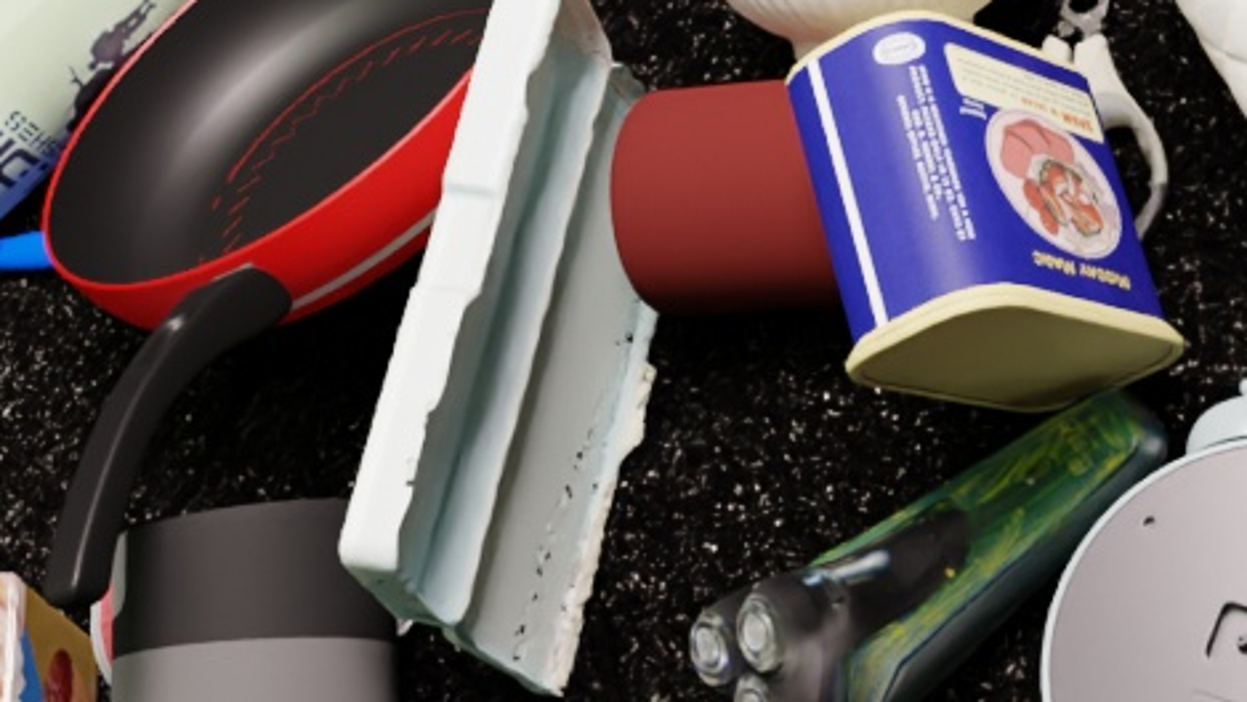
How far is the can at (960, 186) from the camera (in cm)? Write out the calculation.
Edges: (940, 15), (1028, 411)
Physical size: about 11.7 cm
Size in the image = sqrt((1028 - 940)^2 + (411 - 15)^2) = 406 px
Focal length: about 2440 px
Depth = focal length * physical size / size in the image = 2440 * 11.7 / 406 = 70.3 cm
